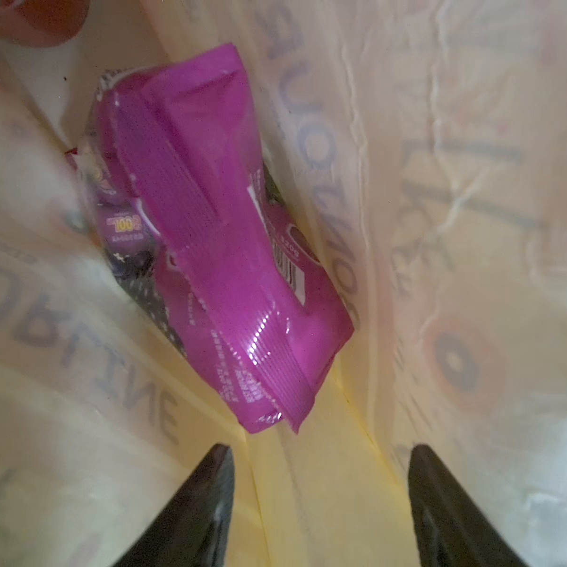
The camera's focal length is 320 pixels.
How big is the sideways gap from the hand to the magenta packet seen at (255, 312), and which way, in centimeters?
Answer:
2.2 centimeters to the left
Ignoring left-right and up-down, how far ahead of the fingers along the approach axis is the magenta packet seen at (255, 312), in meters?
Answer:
0.032 meters
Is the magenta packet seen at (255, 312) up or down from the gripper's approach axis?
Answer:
up
